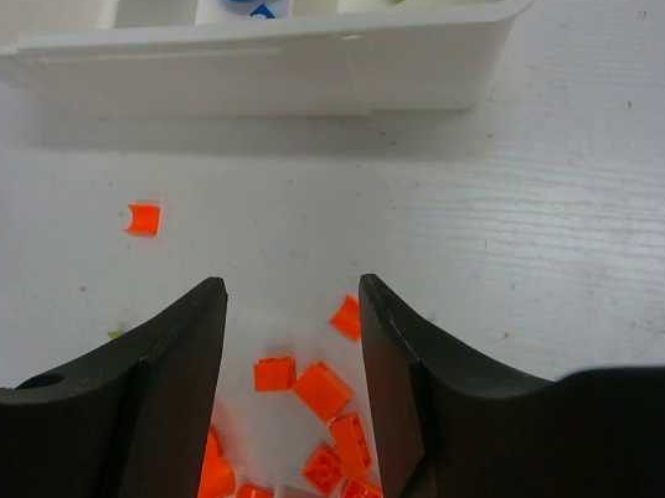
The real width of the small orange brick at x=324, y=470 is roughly 0.016 meters.
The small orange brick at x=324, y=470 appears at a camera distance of 0.223 meters.
